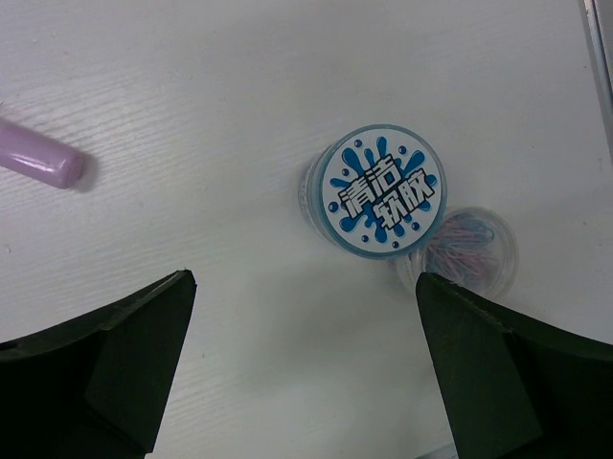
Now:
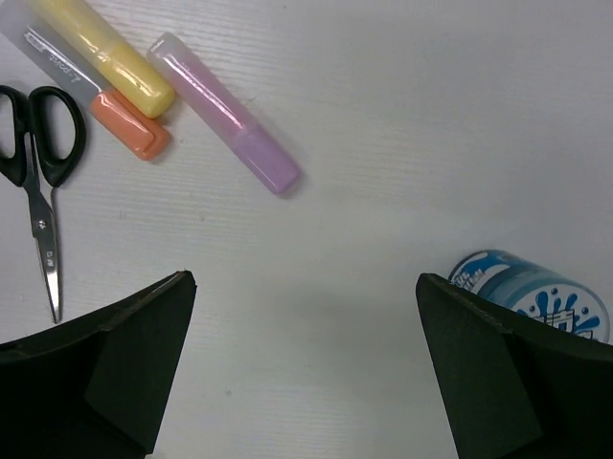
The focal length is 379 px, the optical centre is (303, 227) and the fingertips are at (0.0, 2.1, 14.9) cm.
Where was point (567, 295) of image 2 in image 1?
[374, 141]
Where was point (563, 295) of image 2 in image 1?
[371, 144]
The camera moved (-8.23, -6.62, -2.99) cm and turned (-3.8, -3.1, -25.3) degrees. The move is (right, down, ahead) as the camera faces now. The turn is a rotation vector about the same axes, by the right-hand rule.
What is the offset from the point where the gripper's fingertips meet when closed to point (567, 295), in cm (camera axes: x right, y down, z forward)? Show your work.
In image 1: (374, 141)
Lens distortion: small
Without the rotation = (374, 141) rotated by (3.8, 3.1, 25.3) degrees = (433, 158)
Parallax in y = 158 - 295 = -137 px
Pixels from centre = 158 - 227 = -69 px
Depth = (focal length * move down - pixels from centre * move ahead) / parallax = (379 * (-6.62) - (-69) * (-2.99)) / (-137) = (-2508.98 - 206.31) / (-137) = -2715.29 / (-137) = 19.8 cm
Right of the camera: about 14.0 cm
Down from the camera: about 3.6 cm
From the fingertips = (right, down, depth) - fingertips = (14.0, 3.6, 19.8) - (0.0, 2.1, 14.9) = (14.0, 1.5, 4.9) cm
Between the fingers? no
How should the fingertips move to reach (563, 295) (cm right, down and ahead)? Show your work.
In image 1: (371, 144)
Lens distortion: small
Without the rotation = (371, 144) rotated by (3.8, 3.1, 25.3) degrees = (428, 160)
Parallax in x = 428 - 563 = -135 px
Pixels from centre = 428 - 303 = 125 px
Depth = (focal length * move right - pixels from centre * move ahead) / parallax = (379 * (-8.23) - 125 * (-2.99)) / (-135) = (-3119.17 - (-373.75)) / (-135) = -2745.42 / (-135) = 20.3 cm
Right of the camera: about 14.1 cm
Down from the camera: about 3.7 cm
From the fingertips = (right, down, depth) - fingertips = (14.1, 3.7, 20.3) - (0.0, 2.1, 14.9) = (14.1, 1.6, 5.4) cm
Between the fingers? no
